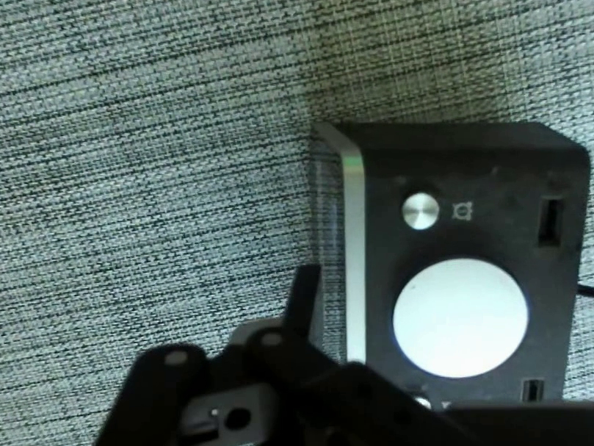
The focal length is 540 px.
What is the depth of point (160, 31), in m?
0.196
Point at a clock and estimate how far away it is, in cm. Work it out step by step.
Position in the image: (457, 247)
Endpoints: (345, 265), (579, 266)
Size in pixels = √((579 - 345)² + (266 - 265)²) = 234 px
Physical size ≈ 6.8 cm
Depth = focal length · physical size / size in pixels = 540 · 6.8 / 234 = 15.7 cm
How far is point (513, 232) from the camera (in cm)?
15.5
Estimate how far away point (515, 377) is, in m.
0.169
